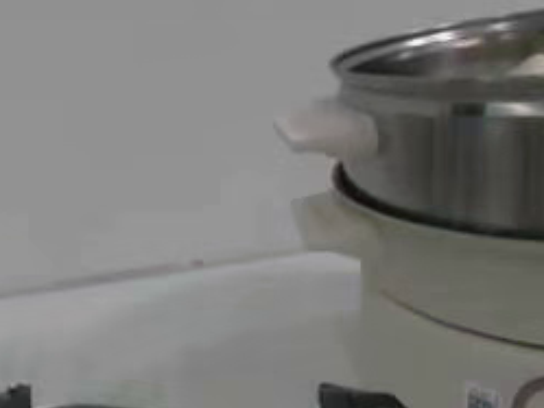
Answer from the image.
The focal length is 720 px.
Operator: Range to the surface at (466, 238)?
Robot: Roughly 35.8 centimetres from the viewpoint.
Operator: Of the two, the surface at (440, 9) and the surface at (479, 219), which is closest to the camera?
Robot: The surface at (479, 219) is closer to the camera.
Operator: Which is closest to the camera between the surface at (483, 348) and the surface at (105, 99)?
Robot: The nearer one is the surface at (483, 348).
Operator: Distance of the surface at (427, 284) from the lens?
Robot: About 39.0 centimetres from the camera.
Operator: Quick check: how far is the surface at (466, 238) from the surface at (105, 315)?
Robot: Around 38.2 centimetres.
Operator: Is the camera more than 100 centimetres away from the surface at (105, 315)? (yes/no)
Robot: No.
